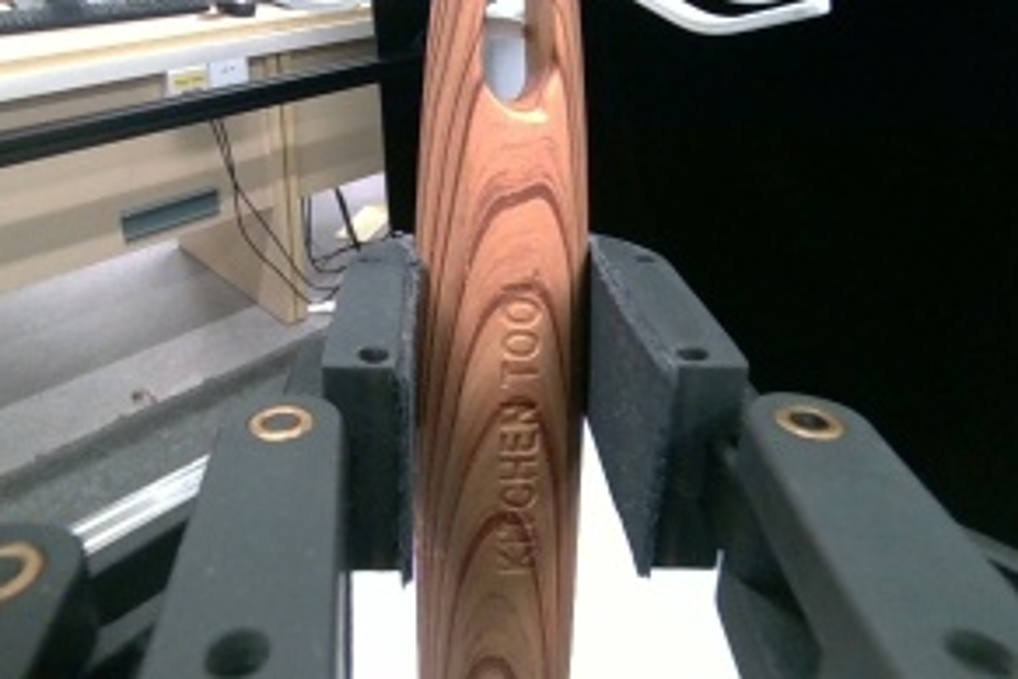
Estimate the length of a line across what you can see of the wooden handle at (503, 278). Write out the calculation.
Actual size: about 2.0 cm
Edge pixels: (428, 278), (582, 278)
Size in the image = 582 - 428 = 154 px
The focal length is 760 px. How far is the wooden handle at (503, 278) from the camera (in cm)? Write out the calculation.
Depth = focal length * actual size / size in the image = 760 * 2.0 / 154 = 9.9 cm
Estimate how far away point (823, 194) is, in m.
1.141
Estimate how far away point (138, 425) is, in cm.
160.6
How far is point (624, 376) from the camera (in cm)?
8.6
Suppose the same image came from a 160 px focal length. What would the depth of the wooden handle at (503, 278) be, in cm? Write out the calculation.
Depth = focal length * actual size / size in the image = 160 * 2.0 / 154 = 2.1 cm
